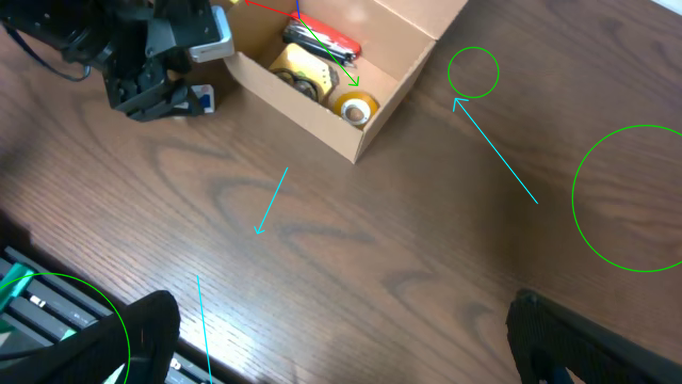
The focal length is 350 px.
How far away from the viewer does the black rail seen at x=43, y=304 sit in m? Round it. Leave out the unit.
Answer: 0.35
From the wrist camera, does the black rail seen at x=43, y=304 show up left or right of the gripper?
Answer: left
